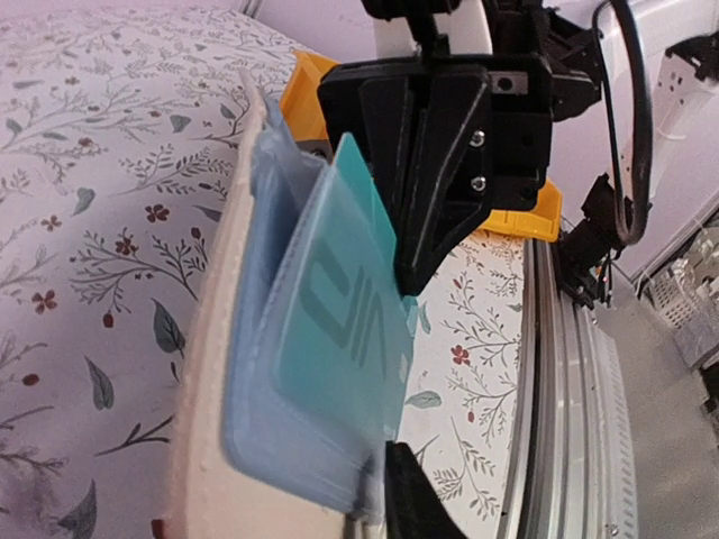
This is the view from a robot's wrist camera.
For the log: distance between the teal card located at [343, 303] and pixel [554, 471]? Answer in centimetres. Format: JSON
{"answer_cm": 25.3}

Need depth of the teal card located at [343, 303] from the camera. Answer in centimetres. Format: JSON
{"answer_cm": 7.6}

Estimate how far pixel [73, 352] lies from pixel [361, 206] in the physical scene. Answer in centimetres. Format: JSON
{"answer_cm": 14.9}

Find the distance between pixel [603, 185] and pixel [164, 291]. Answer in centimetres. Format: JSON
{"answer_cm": 52.0}

